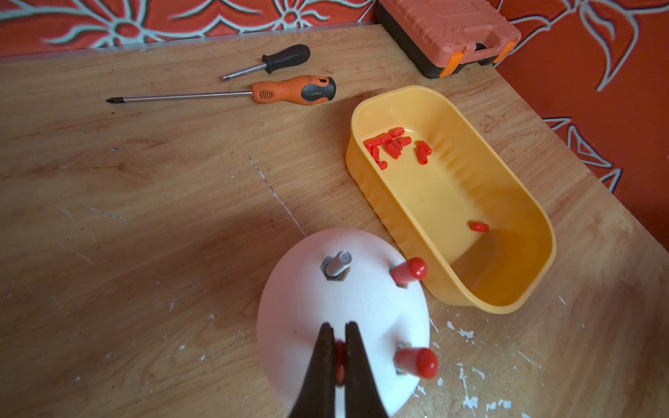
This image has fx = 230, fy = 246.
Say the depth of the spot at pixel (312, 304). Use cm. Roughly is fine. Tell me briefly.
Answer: Roughly 13 cm.
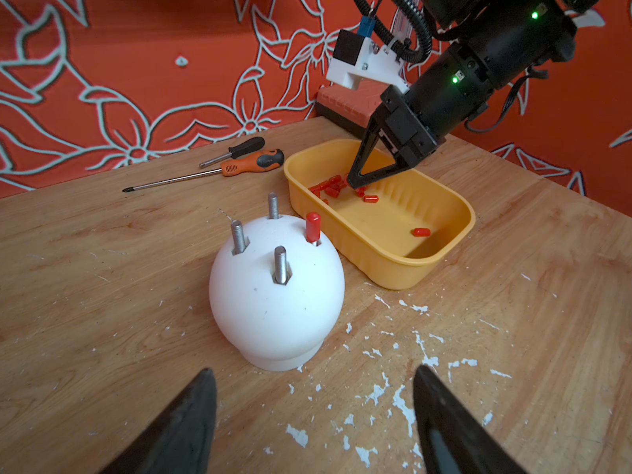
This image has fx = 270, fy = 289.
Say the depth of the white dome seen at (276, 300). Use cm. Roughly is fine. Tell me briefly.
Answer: Roughly 18 cm.
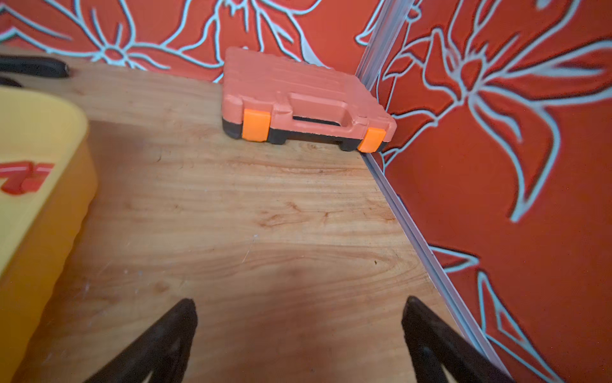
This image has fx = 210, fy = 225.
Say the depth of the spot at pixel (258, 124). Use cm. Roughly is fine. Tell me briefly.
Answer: Roughly 29 cm.
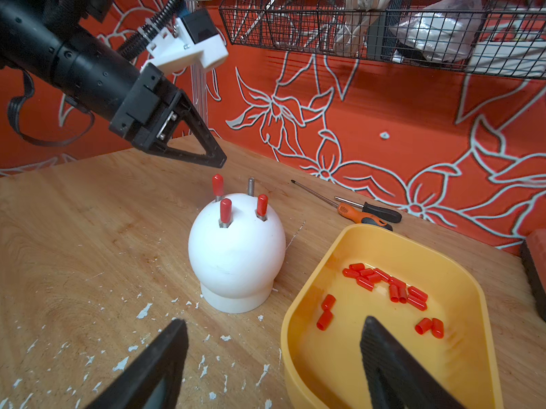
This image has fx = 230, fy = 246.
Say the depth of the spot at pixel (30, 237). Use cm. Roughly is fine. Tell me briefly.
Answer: Roughly 35 cm.
